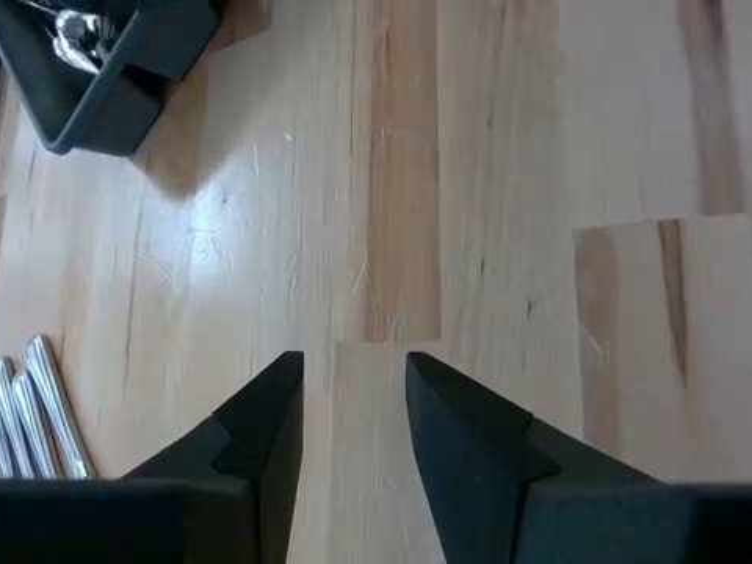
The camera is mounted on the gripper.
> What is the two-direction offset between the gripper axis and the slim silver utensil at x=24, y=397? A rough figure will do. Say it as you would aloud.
left: nineteen centimetres / down: twelve centimetres
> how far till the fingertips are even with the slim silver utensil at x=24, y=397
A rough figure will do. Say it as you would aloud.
eighteen centimetres
